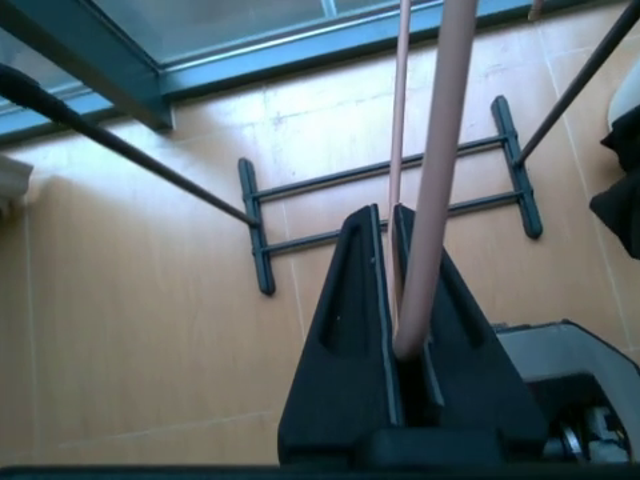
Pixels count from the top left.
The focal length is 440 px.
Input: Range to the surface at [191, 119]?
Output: 4.3 feet
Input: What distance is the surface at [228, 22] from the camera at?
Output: 3.9 feet
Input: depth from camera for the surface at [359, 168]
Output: 3.9 feet
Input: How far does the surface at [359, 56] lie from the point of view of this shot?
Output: 4.1 feet
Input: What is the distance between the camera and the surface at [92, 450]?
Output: 4.1 feet
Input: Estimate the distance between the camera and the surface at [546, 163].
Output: 3.7 feet
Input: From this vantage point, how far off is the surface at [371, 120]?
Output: 4.0 feet
